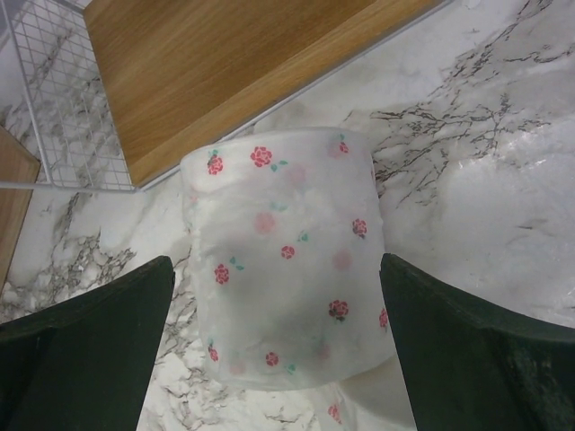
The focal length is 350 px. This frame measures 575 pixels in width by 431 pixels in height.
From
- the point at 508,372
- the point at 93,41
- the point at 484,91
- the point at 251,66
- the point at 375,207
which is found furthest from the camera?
the point at 93,41

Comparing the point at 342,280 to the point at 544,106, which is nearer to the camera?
the point at 342,280

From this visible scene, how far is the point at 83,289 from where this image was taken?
38.7cm

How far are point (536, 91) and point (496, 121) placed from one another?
2.4 centimetres

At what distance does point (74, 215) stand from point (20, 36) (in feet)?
0.779

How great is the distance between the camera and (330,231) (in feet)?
0.517

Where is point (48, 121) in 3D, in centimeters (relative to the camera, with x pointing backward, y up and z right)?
(-40.2, 11.1, -27.8)

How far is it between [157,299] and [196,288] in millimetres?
50

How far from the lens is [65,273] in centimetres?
40.1

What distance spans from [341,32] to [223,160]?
13.4cm

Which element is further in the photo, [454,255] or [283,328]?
[454,255]

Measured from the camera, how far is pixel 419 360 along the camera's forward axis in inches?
4.10

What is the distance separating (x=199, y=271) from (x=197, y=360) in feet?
0.589

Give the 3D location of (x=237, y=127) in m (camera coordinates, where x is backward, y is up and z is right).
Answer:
(-0.279, 0.071, -0.041)

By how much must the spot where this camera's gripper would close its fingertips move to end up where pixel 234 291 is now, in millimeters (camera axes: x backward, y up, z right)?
(-9, -14, -19)

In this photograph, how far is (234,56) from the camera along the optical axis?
0.267 metres

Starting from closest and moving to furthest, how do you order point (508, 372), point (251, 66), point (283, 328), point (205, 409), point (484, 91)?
1. point (508, 372)
2. point (283, 328)
3. point (484, 91)
4. point (251, 66)
5. point (205, 409)

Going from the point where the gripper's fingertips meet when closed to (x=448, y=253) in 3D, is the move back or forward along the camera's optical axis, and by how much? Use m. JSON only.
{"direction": "forward", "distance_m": 0.068}

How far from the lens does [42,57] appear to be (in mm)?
402

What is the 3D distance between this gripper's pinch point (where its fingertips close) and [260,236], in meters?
0.014

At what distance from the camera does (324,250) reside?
156 millimetres

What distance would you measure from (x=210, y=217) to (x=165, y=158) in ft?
0.541

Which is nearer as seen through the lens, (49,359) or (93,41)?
(49,359)

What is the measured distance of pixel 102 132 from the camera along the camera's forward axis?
1.181ft

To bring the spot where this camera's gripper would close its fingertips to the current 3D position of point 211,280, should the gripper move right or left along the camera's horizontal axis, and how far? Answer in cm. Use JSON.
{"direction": "left", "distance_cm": 3.1}

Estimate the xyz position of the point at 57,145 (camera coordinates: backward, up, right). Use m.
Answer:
(-0.397, 0.081, -0.265)

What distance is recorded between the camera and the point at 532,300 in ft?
0.651
